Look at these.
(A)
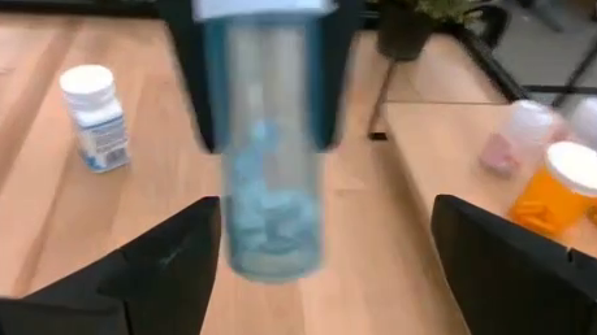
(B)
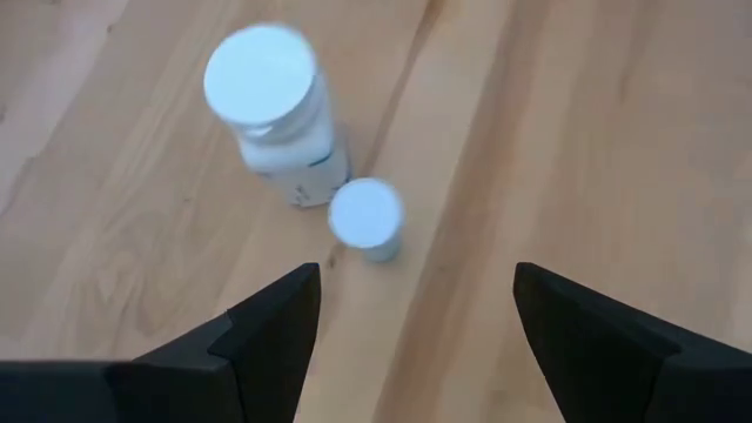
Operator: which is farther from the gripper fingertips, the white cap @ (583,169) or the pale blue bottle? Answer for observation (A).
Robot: white cap
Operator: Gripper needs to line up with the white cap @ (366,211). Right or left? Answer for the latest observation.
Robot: left
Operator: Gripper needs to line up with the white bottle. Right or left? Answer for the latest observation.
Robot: left
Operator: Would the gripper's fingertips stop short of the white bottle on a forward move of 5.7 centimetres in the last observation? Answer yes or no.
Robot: No.
